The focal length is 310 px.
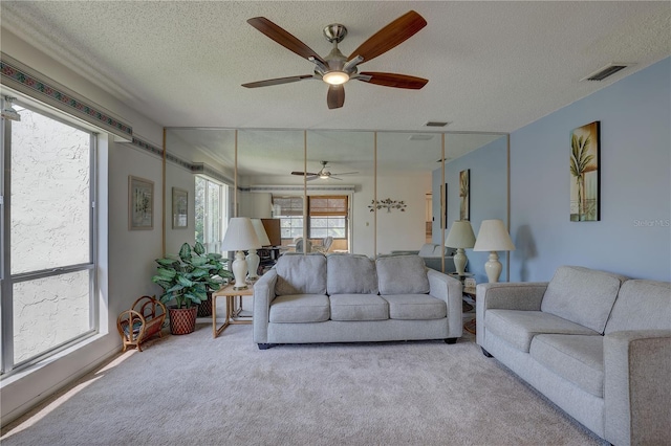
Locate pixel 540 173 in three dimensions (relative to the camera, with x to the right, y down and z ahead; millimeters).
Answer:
(2358, -573, 3561)

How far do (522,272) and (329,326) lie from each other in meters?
2.61

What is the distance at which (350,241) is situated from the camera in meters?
5.86

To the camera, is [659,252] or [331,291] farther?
[331,291]

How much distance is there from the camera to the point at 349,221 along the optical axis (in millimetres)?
6184

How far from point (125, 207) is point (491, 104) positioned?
150 inches

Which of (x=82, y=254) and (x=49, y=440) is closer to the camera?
(x=49, y=440)

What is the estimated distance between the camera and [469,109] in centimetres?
331

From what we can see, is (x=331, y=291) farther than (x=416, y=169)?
No

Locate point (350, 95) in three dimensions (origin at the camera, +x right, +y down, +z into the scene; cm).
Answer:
(14, -121, 294)

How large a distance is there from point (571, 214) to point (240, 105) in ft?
11.5

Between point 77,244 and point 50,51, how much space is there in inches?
57.3

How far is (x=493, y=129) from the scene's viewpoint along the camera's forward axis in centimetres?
400

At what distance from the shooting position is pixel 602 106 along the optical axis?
2.75m

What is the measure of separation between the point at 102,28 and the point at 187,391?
8.07 feet

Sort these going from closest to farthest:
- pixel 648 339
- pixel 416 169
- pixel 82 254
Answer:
pixel 648 339 → pixel 82 254 → pixel 416 169

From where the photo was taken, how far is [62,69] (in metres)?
2.30

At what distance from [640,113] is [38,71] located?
440 centimetres

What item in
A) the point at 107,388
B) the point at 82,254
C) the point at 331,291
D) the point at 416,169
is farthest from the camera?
the point at 416,169

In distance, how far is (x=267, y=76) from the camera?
2545 mm

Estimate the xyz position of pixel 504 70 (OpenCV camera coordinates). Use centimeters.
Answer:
(133, -120, 244)

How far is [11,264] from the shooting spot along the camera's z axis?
1999mm

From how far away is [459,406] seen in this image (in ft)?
6.68
